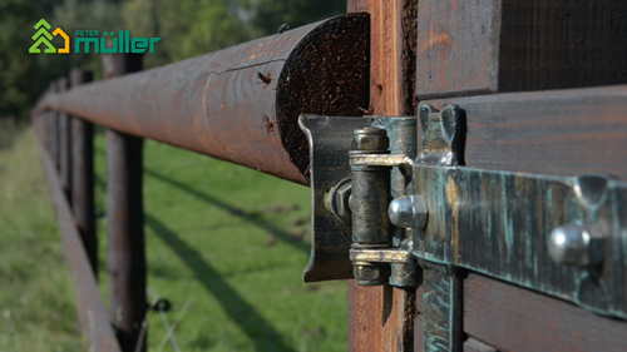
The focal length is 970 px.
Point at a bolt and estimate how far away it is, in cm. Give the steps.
Position in the image: (576, 244)
Edges: (547, 243), (602, 248)
Size in pixels = √((602 - 547)² + (248 - 243)²) = 55 px
Physical size ≈ 2.5 cm
Distance = focal length · physical size / size in pixels = 970 · 2.5 / 55 = 44.1 cm
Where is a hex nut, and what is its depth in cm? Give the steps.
Position in the image: (340, 201)
Edges: (340, 219), (342, 179)
Size in pixels = √((342 - 340)² + (219 - 179)²) = 40 px
Physical size ≈ 2.3 cm
Distance = focal length · physical size / size in pixels = 970 · 2.3 / 40 = 55.8 cm
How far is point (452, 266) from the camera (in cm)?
50.5
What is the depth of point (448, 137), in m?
0.507
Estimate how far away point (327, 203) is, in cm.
56.5
